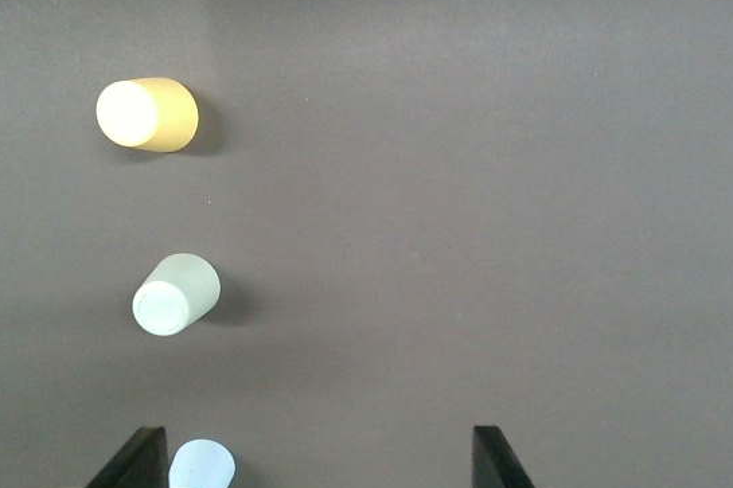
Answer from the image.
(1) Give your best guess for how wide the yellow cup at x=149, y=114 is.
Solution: 0.065 metres
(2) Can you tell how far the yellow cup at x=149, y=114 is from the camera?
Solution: 0.461 metres
